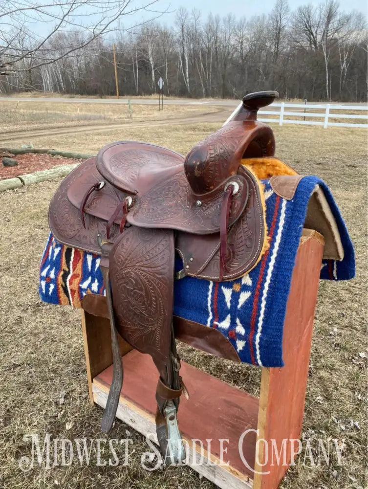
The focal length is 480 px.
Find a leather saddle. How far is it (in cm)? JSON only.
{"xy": [166, 223], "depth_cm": 118.7}
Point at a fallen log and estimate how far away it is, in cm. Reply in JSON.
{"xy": [47, 174], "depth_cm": 482.8}
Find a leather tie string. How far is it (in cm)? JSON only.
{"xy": [224, 228], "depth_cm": 108.8}
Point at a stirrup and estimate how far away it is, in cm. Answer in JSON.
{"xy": [173, 435], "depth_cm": 131.7}
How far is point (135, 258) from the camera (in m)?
1.220
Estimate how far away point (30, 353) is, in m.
2.017
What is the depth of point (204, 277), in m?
1.133
